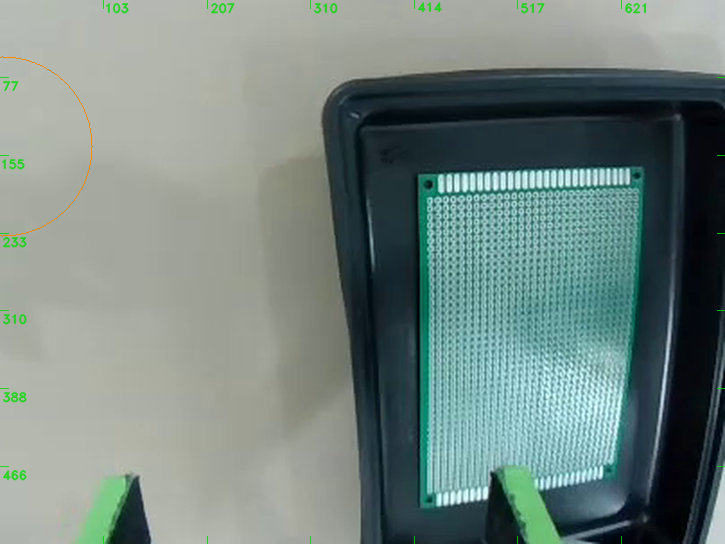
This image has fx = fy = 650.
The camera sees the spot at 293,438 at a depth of 21.5 cm.
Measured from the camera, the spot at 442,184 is 19.9 cm away.
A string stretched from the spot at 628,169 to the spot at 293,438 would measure 14.7 cm.
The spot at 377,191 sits 19.7 cm from the camera.
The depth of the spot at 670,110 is 20.0 cm.
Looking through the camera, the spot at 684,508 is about 22.3 cm away.
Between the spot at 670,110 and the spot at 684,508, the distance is 15.1 cm.
